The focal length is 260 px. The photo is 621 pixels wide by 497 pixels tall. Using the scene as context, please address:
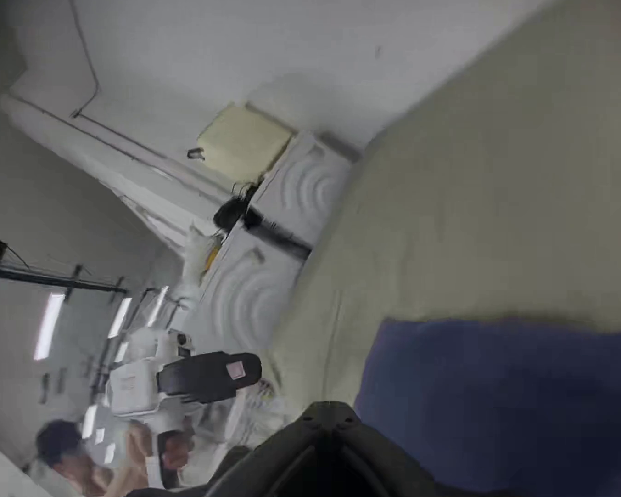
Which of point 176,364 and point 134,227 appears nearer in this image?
point 176,364

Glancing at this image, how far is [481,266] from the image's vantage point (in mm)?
203

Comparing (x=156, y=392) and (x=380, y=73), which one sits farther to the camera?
(x=380, y=73)

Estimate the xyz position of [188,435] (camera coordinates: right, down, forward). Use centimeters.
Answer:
(-16.0, 22.4, 24.7)

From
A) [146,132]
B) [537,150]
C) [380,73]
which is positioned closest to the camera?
[537,150]

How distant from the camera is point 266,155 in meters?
1.398

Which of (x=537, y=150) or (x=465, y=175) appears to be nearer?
(x=537, y=150)

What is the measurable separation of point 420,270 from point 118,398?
41.2cm

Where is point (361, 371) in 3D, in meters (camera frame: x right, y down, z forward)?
(0.061, 0.147, 0.285)

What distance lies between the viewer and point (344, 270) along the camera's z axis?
0.554 meters

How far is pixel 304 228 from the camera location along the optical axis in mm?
1195

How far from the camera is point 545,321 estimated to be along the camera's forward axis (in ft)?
0.390

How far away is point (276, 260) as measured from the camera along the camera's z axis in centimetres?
112.4

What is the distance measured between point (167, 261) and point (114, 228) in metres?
1.365

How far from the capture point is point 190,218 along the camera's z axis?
80.06 inches

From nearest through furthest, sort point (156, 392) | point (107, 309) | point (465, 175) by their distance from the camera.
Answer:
point (156, 392) → point (465, 175) → point (107, 309)

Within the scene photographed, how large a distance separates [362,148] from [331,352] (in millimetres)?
1290

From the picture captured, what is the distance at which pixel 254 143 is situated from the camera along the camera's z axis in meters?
1.394

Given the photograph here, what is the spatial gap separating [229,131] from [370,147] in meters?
0.788

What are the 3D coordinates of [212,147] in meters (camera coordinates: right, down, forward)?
(-0.540, -0.566, 1.332)

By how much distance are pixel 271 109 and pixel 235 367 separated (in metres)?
1.545

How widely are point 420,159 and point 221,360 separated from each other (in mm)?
508

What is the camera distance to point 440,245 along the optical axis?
28.2cm
